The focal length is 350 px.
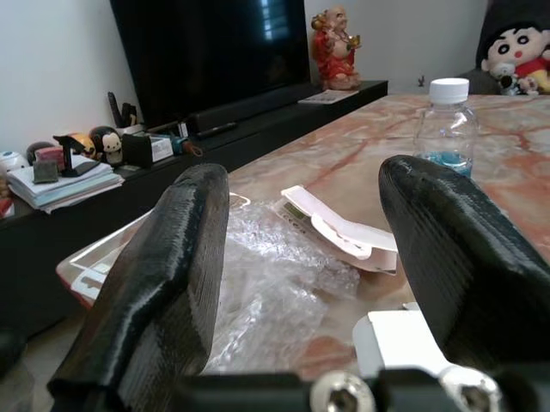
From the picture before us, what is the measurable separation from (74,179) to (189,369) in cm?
100.8

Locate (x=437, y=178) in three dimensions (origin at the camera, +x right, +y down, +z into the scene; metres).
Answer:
(0.034, -0.005, 0.073)

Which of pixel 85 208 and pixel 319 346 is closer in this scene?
pixel 319 346

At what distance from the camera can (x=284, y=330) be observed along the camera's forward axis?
0.732ft

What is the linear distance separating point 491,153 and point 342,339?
1.272ft

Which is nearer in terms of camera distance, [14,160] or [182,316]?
[182,316]

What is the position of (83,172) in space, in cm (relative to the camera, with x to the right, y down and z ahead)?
(-52.6, -8.4, 96.1)

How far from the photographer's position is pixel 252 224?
26.2cm

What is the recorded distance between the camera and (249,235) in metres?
0.25

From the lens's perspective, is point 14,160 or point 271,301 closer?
point 271,301

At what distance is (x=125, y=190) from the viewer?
40.19 inches

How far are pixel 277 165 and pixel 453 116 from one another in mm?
287

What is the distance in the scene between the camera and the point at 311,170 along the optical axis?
49.6 cm

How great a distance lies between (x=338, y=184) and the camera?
44.1cm

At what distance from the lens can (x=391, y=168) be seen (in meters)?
0.09

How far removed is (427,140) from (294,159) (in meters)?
0.27

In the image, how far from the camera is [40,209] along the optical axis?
0.87 meters

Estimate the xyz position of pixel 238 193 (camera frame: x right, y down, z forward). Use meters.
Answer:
(-0.046, -0.013, 0.453)

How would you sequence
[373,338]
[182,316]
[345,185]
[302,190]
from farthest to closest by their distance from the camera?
[345,185] → [302,190] → [373,338] → [182,316]

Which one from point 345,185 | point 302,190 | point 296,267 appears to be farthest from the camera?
point 345,185

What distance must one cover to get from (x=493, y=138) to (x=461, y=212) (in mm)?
551

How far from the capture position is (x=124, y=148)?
1.14m
